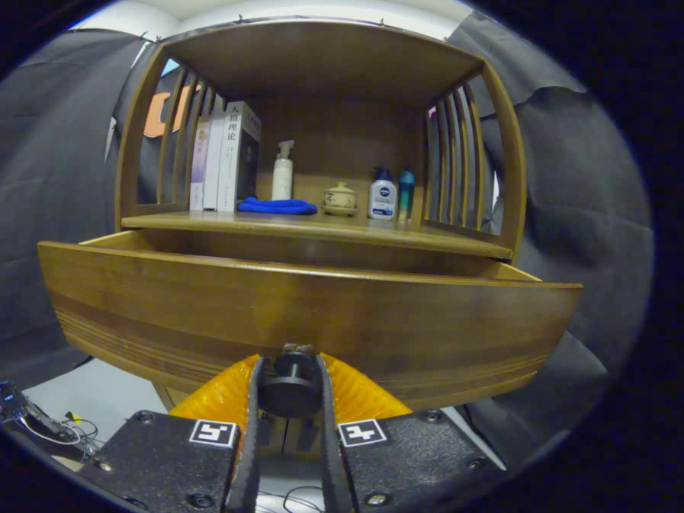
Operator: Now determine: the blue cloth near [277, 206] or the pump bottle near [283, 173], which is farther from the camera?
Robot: the pump bottle
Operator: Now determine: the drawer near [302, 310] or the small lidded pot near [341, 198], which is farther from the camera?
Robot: the small lidded pot
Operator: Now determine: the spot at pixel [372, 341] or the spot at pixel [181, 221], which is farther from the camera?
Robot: the spot at pixel [181, 221]
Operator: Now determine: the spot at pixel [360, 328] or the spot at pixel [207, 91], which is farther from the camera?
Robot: the spot at pixel [207, 91]
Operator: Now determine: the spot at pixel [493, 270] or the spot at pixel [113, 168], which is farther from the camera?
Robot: the spot at pixel [113, 168]
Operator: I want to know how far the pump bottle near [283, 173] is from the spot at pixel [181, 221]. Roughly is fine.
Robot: about 34 cm
